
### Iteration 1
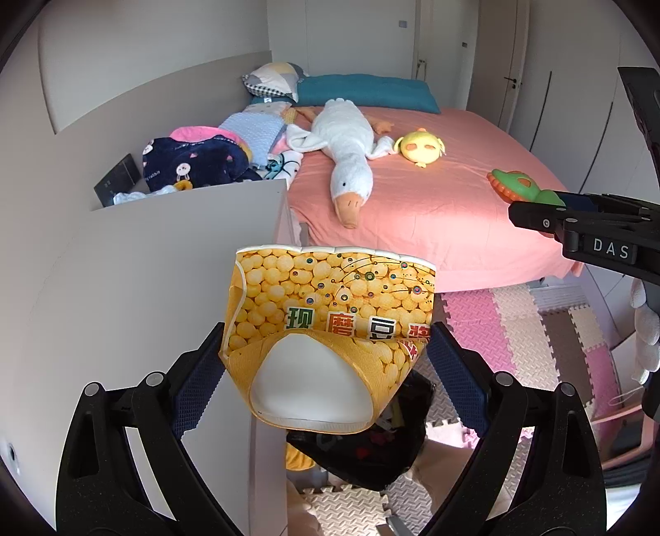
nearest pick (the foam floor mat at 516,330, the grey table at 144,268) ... the grey table
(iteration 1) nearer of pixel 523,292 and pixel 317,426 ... pixel 317,426

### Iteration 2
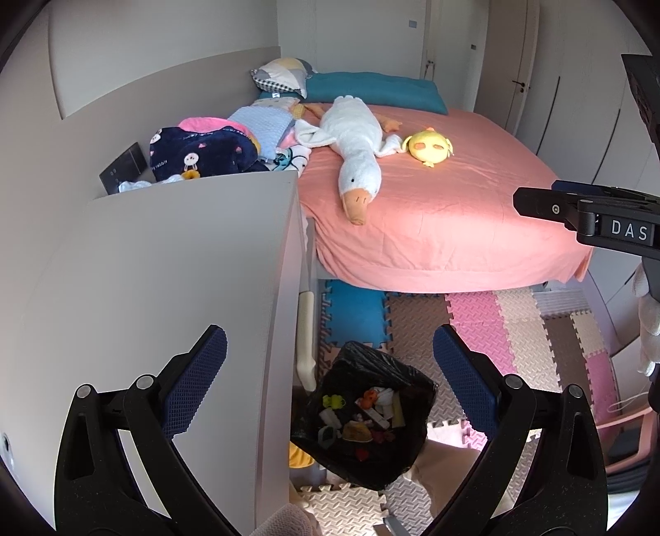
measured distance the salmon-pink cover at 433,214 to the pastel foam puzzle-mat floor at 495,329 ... 24.9 inches
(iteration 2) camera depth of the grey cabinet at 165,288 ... 9.2 inches
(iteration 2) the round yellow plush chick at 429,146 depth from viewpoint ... 36.7 inches
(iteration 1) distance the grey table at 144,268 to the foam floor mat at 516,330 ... 52.6 inches
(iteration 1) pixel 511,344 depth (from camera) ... 35.2 inches
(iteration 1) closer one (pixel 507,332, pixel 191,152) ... pixel 191,152
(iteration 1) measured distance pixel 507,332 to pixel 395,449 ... 28.4 inches
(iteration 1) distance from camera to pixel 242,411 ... 6.7 inches
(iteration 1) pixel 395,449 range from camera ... 25.7 inches
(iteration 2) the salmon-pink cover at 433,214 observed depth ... 31.3 inches
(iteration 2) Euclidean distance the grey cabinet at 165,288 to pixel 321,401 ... 28.0 inches
